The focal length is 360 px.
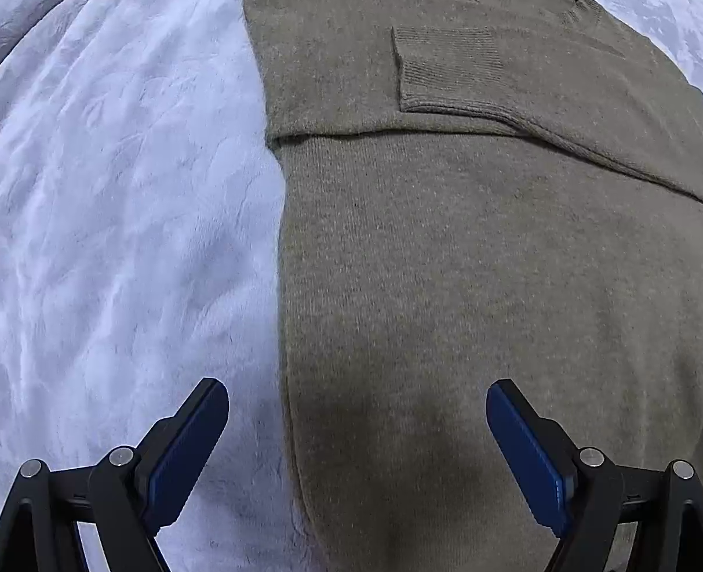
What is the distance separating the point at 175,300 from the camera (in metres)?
0.19

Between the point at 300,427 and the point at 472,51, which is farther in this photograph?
the point at 472,51

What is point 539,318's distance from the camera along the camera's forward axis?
0.616ft

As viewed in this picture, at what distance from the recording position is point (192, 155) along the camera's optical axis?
196 millimetres

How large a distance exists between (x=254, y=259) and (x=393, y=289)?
78 mm

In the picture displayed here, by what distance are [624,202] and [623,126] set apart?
76mm

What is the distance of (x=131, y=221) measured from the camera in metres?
0.19

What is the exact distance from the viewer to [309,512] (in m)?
0.17

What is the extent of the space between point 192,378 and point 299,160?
137 millimetres

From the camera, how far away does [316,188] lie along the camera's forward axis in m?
0.19

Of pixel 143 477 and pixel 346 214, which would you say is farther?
pixel 346 214

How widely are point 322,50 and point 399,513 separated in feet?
0.95

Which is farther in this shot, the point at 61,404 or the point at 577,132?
the point at 577,132

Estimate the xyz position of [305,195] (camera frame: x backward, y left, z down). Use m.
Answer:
(-0.193, 0.026, -0.050)

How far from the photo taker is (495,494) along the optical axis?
0.17m

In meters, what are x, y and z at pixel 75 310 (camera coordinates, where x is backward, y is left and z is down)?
(-0.181, 0.179, 0.017)

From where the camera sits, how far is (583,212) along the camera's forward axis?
7.81 inches

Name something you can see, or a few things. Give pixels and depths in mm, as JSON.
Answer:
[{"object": "ribbed cuff", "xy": [445, 67], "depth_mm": 206}, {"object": "olive-brown knit sweater", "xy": [498, 265], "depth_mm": 192}, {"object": "lavender blanket", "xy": [93, 236], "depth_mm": 188}]
